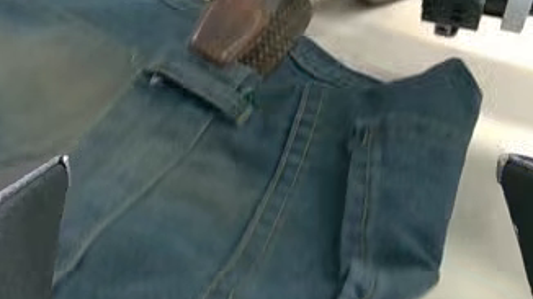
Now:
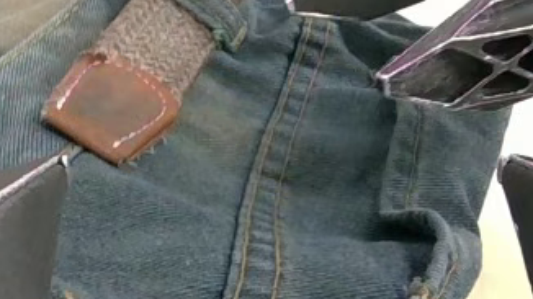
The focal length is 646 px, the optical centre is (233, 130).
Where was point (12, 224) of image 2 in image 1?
on the gripper
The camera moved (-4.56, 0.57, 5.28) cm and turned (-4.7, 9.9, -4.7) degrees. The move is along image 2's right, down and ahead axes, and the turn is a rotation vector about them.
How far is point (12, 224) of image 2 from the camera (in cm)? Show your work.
Same point in image 1: it moves with the camera, so can't triangulate
Depth by eye: about 7.7 cm
